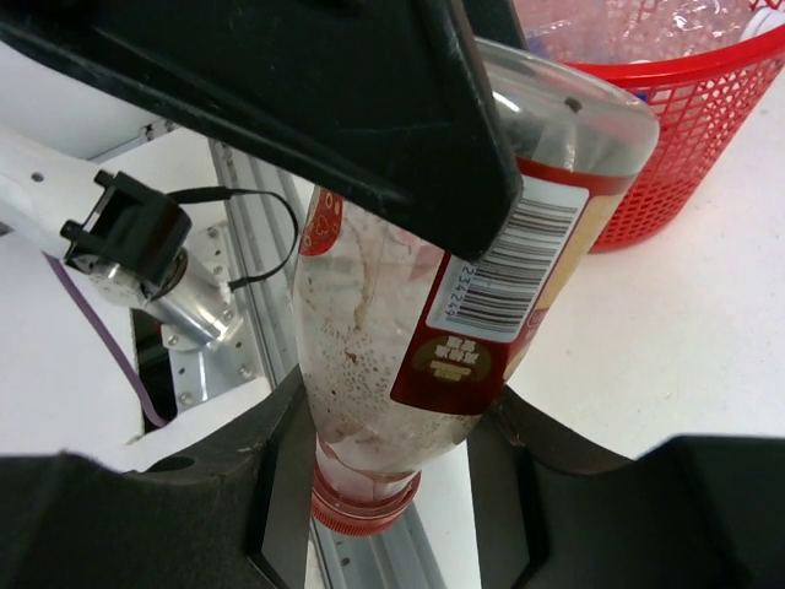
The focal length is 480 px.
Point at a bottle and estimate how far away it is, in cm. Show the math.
Pixel: (412, 334)
Edge pixels: (312, 205), (529, 341)
Size in pixels = sqrt((529 - 312)^2 + (341 - 205)^2) = 256 px
Physical size: about 5.3 cm
Depth = focal length * physical size / size in pixels = 480 * 5.3 / 256 = 9.9 cm
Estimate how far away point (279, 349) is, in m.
0.46
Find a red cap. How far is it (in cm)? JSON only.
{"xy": [350, 518], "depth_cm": 15.2}
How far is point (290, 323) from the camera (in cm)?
46.6
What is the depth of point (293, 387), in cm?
12.0
